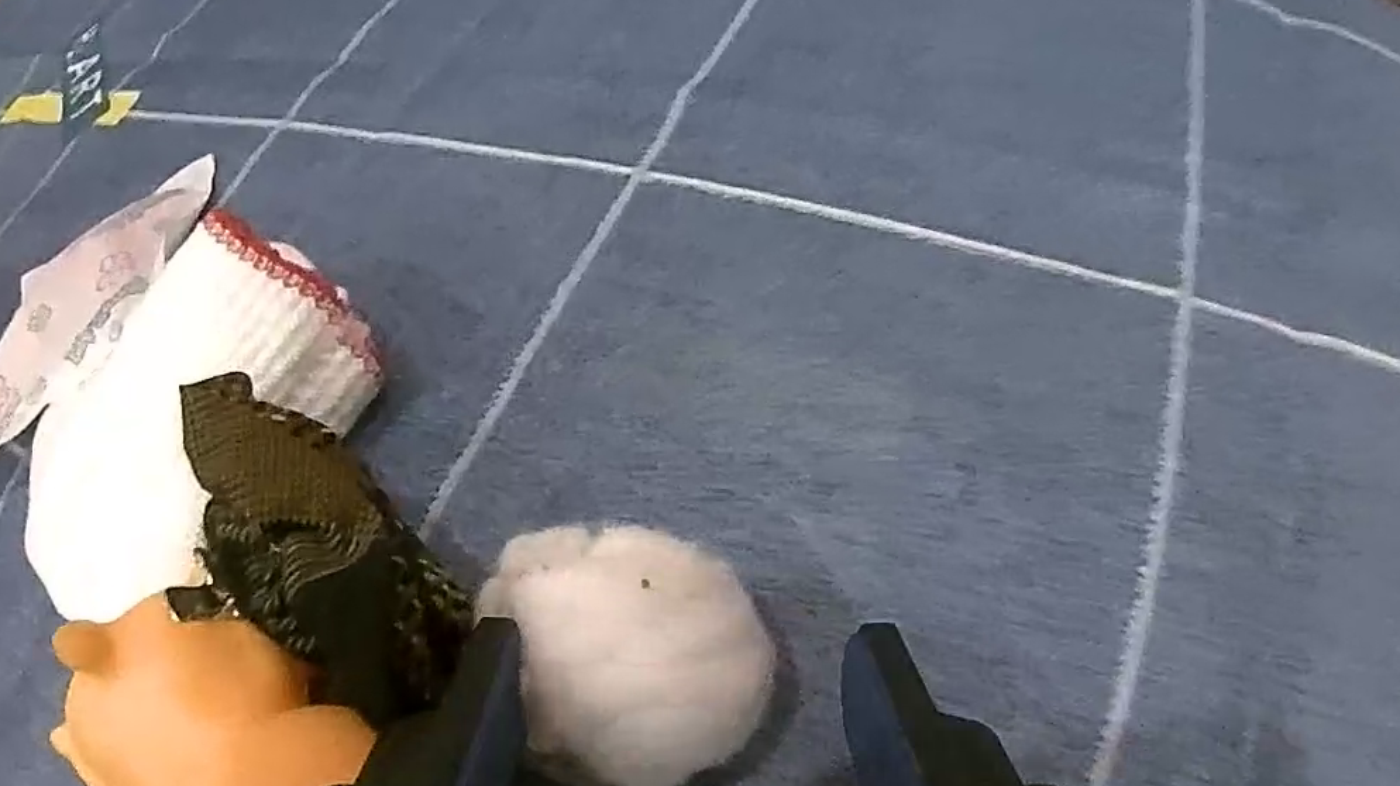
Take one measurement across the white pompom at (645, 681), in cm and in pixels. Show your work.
True size ≈ 3.8 cm
Edge pixels: (587, 528), (684, 781)
Size in the image = √((684 - 587)² + (781 - 528)²) = 271 px
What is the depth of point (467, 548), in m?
0.155
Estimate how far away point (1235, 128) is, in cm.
17.4
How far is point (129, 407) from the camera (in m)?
0.146
